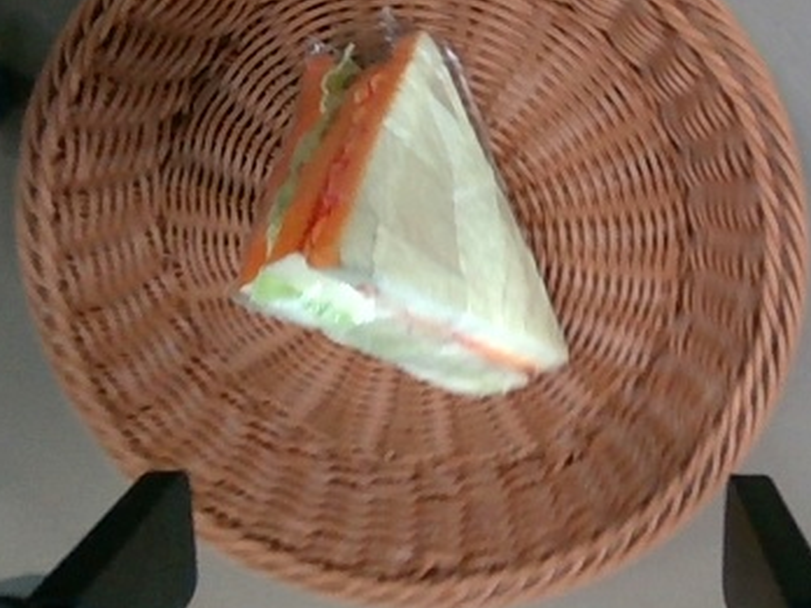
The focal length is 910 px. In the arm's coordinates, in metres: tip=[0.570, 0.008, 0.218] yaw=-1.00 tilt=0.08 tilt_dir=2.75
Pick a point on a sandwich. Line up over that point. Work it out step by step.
Sandwich: pixel (390, 245)
Spot straight below the gripper: (533, 223)
Gap right in the image: about -0.036 m
Gap up in the image: about 0.017 m (measured in the arm's xy plane; from this camera angle, the point appears below the landing spot)
Image right, in the arm's axes = (cos(yaw), sin(yaw)) = (cos(-1.00), sin(-1.00)) = (0.540, -0.841)
Image up, in the arm's axes = (-sin(yaw), cos(yaw)) = (0.841, 0.540)
Move = gap right * image right + gap up * image up = -0.036 * (0.540, -0.841) + 0.017 * (0.841, 0.540) = (-0.005, 0.039) m
Target = tip + move = (0.570, 0.008) + (-0.005, 0.039) = (0.565, 0.047) m
Length of the move = sqrt((-0.005)^2 + 0.039^2) = 0.039 m
Already lined up (within 0.02 m)? 0.039 >= 0.02, so no
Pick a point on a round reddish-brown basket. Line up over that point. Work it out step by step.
Round reddish-brown basket: pixel (357, 483)
Spot straight below the gripper: (533, 223)
Gap right in the image: about -0.078 m
Gap up in the image: about -0.118 m
Image right, in the arm's axes = (cos(yaw), sin(yaw)) = (cos(-1.00), sin(-1.00)) = (0.540, -0.841)
Image up, in the arm's axes = (-sin(yaw), cos(yaw)) = (0.841, 0.540)
Move = gap right * image right + gap up * image up = -0.078 * (0.540, -0.841) + (-0.118) * (0.841, 0.540) = (-0.141, 0.002) m
Target = tip + move = (0.570, 0.008) + (-0.141, 0.002) = (0.429, 0.010) m
Length of the move = sqrt((-0.141)^2 + 0.002^2) = 0.141 m
Already lined up (within 0.02 m)? 0.141 >= 0.02, so no
